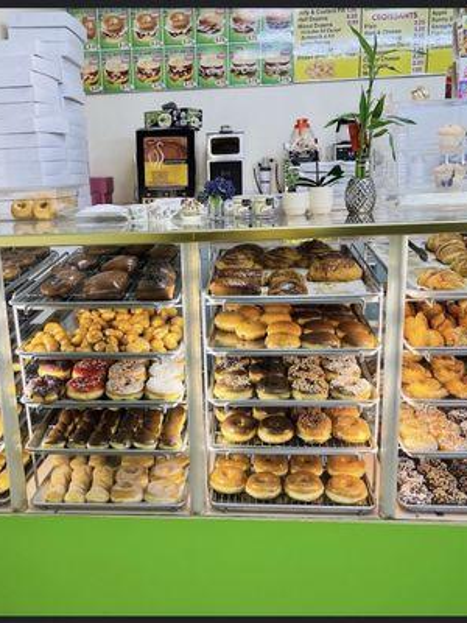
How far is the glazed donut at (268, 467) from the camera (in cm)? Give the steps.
Edge pixels: (252, 465), (288, 466)
Real span ≈ 15.7 cm
Span in pixels = √((288 - 252)² + (466 - 465)²) = 36 px
Focal length ≈ 600 px
Distance = focal length × real span / span in pixels = 600 × 15.7 / 36 = 261.7 cm
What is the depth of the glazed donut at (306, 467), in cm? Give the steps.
Edge pixels: (289, 463), (323, 466)
Real span ≈ 14.9 cm
Span in pixels = √((323 - 289)² + (466 - 463)²) = 34 px
Distance = focal length × real span / span in pixels = 600 × 14.9 / 34 = 262.9 cm
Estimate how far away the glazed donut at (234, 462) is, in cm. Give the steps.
Edge pixels: (214, 460), (250, 463)
Real span ≈ 15.8 cm
Span in pixels = √((250 - 214)² + (463 - 460)²) = 36 px
Distance = focal length × real span / span in pixels = 600 × 15.8 / 36 = 263.3 cm
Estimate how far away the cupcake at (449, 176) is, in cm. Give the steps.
Edge pixels: (433, 174), (465, 174)
Real span ≈ 13.5 cm
Span in pixels = 465 - 433 = 32 px
Distance = focal length × real span / span in pixels = 600 × 13.5 / 32 = 253.1 cm
